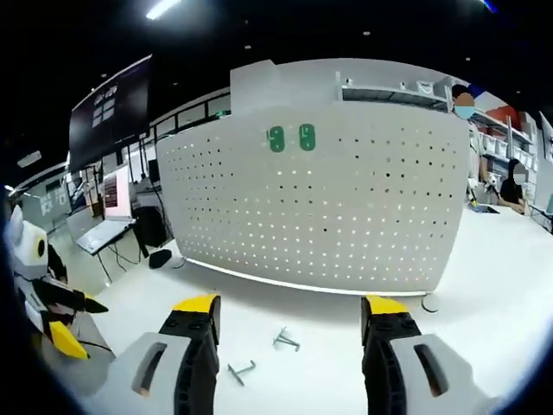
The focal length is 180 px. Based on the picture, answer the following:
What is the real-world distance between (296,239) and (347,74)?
2.850 metres

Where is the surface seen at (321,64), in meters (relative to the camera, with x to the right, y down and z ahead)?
(0.527, -2.276, 2.090)

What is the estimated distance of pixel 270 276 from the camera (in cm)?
40.6

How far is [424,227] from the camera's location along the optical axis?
259 mm

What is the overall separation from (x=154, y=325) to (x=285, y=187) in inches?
16.12

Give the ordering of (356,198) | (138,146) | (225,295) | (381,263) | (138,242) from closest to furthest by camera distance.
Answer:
1. (356,198)
2. (381,263)
3. (225,295)
4. (138,242)
5. (138,146)

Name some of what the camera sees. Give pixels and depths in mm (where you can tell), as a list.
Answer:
- plate [346, 199]: 291 mm
- mounted hooks [308, 137]: 274 mm
- loose hooks [241, 372]

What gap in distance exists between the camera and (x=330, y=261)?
34.2cm

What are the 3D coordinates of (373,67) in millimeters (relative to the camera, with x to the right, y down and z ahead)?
(1299, -2198, 1868)

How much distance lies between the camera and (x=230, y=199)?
0.365 m

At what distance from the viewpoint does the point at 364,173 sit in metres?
0.267

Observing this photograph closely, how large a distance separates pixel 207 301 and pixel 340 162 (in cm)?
26.0

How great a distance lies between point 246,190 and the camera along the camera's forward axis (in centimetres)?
34.5

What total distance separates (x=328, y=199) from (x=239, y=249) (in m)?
0.234

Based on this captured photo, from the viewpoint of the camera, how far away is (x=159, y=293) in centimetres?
35.6

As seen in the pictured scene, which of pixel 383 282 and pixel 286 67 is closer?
pixel 383 282

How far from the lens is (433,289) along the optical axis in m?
0.288

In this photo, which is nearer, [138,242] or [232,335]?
[232,335]
